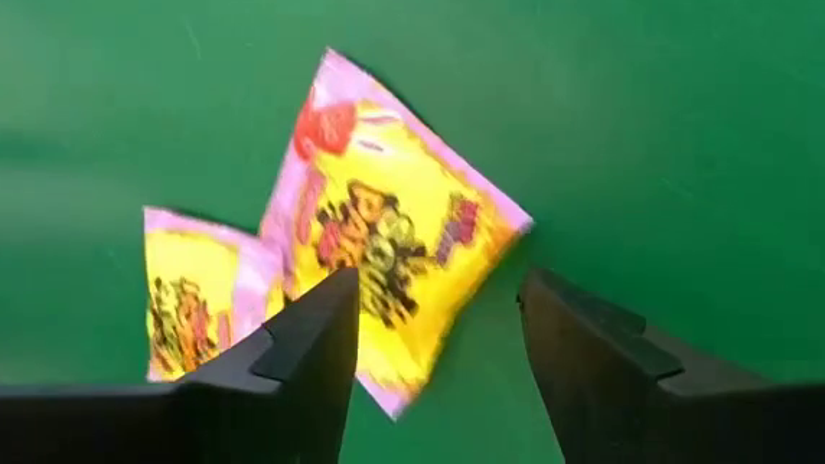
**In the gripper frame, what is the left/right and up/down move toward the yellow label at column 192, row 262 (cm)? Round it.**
left 9 and down 3

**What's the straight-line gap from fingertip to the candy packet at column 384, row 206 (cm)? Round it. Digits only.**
3

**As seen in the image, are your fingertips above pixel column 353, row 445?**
yes

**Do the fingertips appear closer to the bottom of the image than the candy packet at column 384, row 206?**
yes

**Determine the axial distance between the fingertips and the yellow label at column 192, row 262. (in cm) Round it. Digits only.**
6

